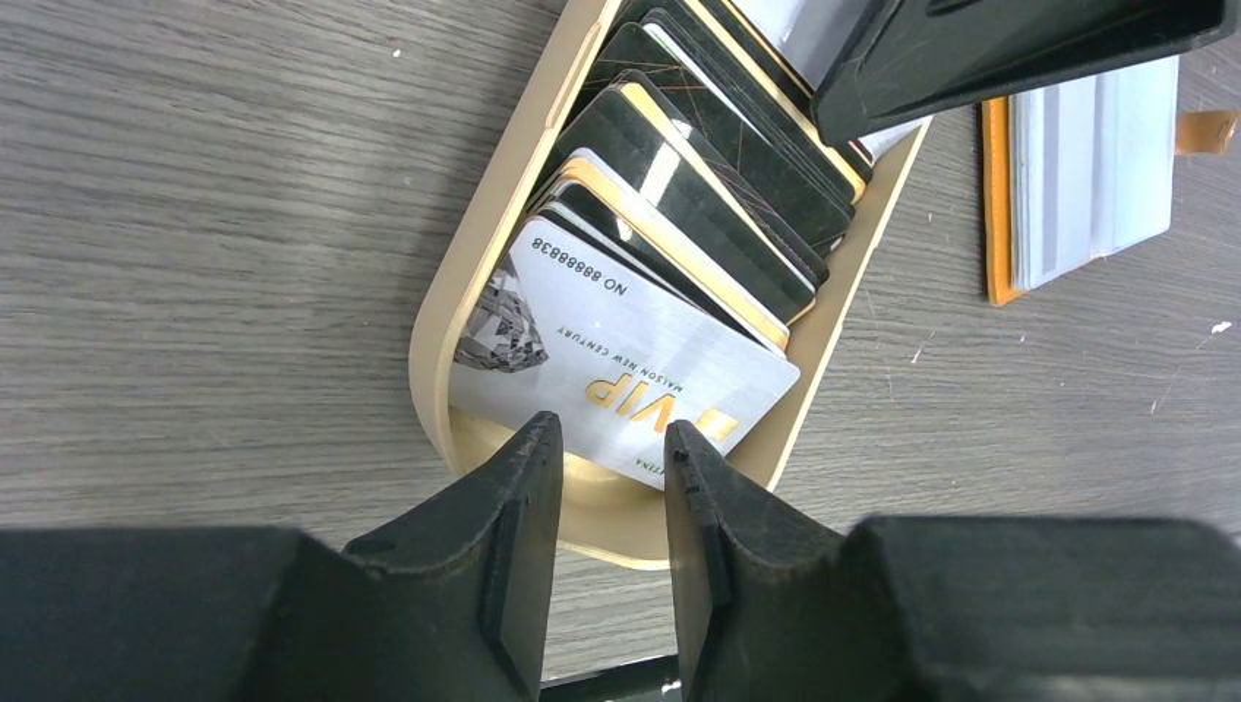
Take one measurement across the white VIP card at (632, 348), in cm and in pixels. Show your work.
Physical size ≈ 5.0 cm
Endpoints: (574, 453), (665, 291)
Size in pixels = sqrt((665 - 574)^2 + (453 - 291)^2) = 186 px
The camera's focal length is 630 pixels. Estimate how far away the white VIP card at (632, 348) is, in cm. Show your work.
Depth = focal length * physical size / size in pixels = 630 * 5.0 / 186 = 16.9 cm
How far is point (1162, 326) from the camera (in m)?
0.368
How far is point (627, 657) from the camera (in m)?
0.217
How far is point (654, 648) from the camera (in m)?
0.222
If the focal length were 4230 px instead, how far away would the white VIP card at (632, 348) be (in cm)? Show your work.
Depth = focal length * physical size / size in pixels = 4230 * 5.0 / 186 = 113.7 cm
